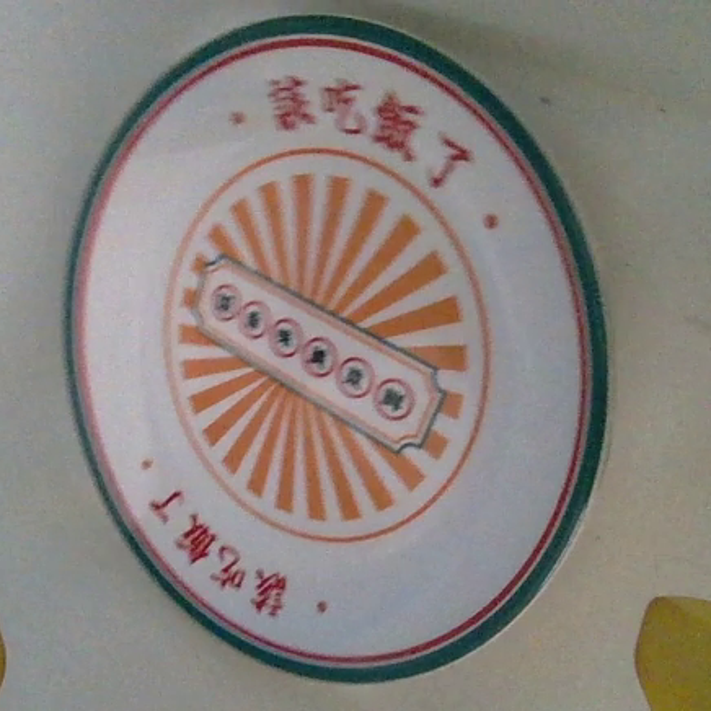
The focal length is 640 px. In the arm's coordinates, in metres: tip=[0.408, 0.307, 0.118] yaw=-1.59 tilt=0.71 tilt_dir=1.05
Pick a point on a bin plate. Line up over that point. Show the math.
Bin plate: at (338, 341)
Going straight down, the gripper lands at: (538, 484)
Gap right in the picture ≈ -0.051 m
Gap up in the picture ≈ 0.038 m
Picture right, in the arm's axes = (cos(yaw), sin(yaw)) = (cos(-1.59), sin(-1.59)) = (-0.019, -1.000)
Picture up, in the arm's axes = (-sin(yaw), cos(yaw)) = (1.000, -0.019)
Move = gap right × picture right + gap up × picture up = -0.051 × (-0.019, -1.000) + 0.038 × (1.000, -0.019) = (0.039, 0.050) m
New position = tip + move = (0.408, 0.307) + (0.039, 0.050) = (0.447, 0.357) m
Length of the move = √(0.039² + 0.050²) = 0.063 m
Already lined up (within 0.02 m)? 0.063 ≥ 0.02, so no
